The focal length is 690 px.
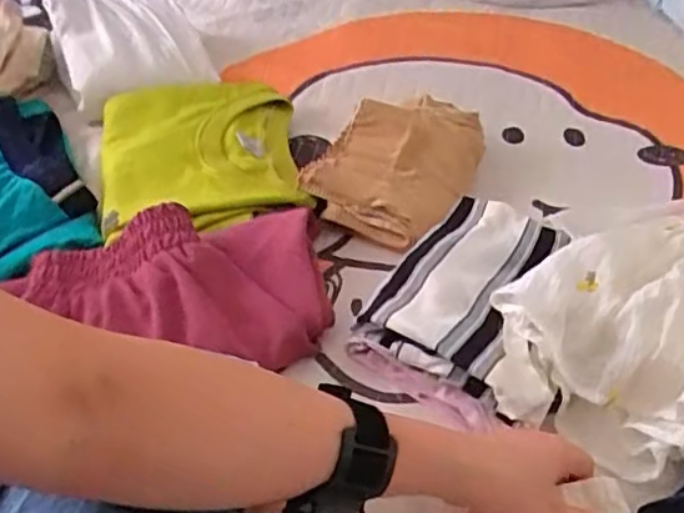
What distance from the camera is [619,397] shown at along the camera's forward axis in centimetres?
51.3

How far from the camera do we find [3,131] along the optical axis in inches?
29.54

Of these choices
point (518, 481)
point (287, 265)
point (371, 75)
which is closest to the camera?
point (518, 481)

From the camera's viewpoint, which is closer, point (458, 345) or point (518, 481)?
point (518, 481)

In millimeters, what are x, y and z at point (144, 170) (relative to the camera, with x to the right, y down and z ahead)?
(-194, -85, 695)

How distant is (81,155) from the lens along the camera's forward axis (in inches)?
32.40

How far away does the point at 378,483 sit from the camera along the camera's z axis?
0.388 metres

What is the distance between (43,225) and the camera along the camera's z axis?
0.638 metres

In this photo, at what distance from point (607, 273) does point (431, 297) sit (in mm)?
144

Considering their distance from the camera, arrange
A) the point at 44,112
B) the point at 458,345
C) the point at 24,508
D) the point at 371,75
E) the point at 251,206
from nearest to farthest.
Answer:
the point at 24,508 → the point at 458,345 → the point at 251,206 → the point at 44,112 → the point at 371,75

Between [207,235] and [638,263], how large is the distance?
1.214 feet

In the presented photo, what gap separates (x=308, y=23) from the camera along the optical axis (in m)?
0.934

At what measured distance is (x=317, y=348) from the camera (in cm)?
56.4

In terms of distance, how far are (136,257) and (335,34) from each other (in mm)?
630

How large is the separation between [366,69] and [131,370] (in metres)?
0.651

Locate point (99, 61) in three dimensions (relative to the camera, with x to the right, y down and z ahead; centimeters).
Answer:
(-28.6, -23.0, 83.7)

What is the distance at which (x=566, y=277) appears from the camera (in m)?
0.519

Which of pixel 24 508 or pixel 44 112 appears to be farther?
pixel 44 112

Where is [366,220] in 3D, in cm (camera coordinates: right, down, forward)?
(2.3, -3.4, 65.2)

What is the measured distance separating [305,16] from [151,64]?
23.7 cm

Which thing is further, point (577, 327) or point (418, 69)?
point (418, 69)

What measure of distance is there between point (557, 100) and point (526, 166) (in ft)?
0.356

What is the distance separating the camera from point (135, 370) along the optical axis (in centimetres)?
35.0
